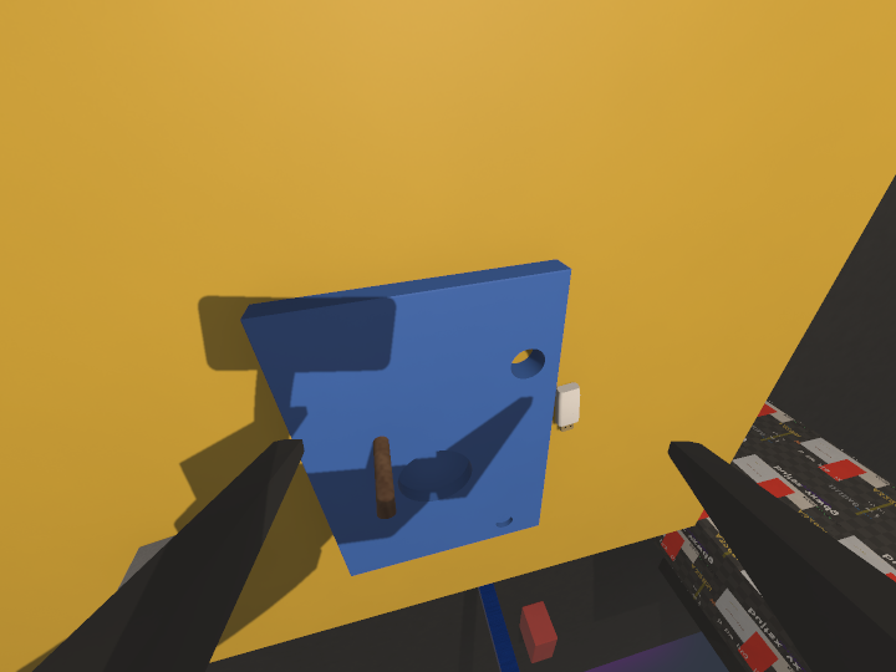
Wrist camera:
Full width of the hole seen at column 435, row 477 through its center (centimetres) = 4.1
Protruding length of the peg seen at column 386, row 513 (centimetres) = 3.7
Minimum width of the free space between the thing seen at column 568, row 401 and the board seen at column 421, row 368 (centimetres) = 0.7
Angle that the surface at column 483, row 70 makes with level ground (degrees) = 0
